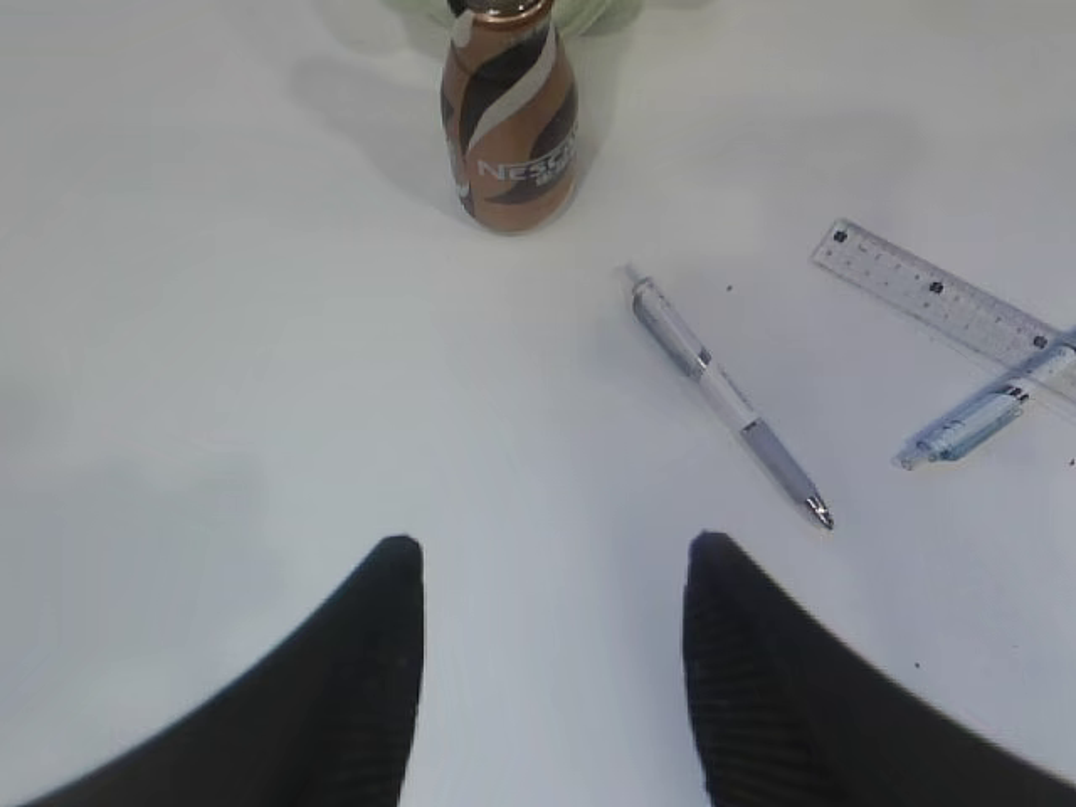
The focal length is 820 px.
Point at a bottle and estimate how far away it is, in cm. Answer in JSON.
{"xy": [510, 101], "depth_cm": 30.9}
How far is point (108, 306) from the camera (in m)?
0.394
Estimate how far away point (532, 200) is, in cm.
37.0
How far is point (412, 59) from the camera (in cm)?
43.4
